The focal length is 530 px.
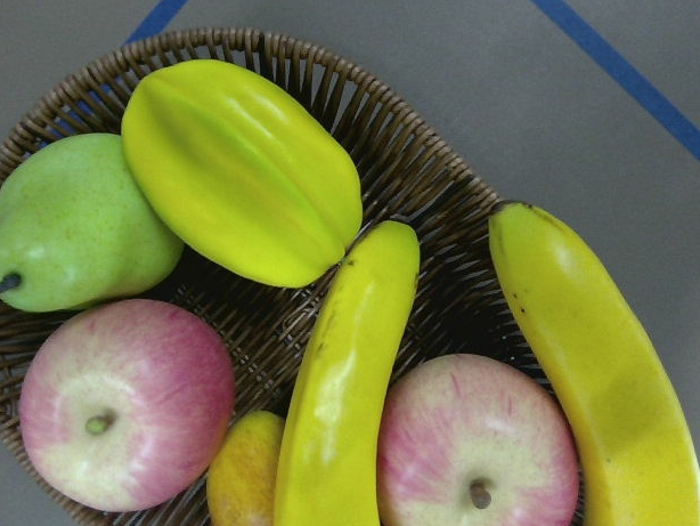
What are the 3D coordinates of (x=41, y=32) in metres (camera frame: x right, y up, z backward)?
(-0.154, 0.115, -0.259)

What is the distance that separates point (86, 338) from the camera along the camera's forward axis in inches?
7.59

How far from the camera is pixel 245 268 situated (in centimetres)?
20.4

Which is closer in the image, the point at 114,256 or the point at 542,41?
the point at 114,256

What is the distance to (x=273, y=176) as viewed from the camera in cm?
19.4

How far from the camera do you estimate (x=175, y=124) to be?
0.626 ft

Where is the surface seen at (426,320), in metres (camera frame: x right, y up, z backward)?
(0.038, -0.028, -0.257)

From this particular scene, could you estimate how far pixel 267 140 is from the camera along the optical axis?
193 mm

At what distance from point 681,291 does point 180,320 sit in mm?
236

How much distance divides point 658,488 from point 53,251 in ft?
0.722

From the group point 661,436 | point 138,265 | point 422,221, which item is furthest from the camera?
point 422,221

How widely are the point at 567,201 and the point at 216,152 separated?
168 millimetres

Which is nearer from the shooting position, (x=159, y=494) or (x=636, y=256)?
(x=159, y=494)

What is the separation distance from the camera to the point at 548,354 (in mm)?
188

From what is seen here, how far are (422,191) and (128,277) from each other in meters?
0.127

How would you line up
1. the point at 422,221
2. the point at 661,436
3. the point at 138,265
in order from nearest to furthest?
the point at 661,436 → the point at 138,265 → the point at 422,221

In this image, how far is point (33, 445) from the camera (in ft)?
0.634

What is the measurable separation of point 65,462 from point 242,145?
13.3 cm

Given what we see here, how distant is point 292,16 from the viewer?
254mm

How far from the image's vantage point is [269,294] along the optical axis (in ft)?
0.859

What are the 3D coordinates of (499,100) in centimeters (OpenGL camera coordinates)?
(7.2, 7.8, -25.4)

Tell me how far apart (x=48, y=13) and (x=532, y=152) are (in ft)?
0.816

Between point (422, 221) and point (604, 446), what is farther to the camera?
point (422, 221)
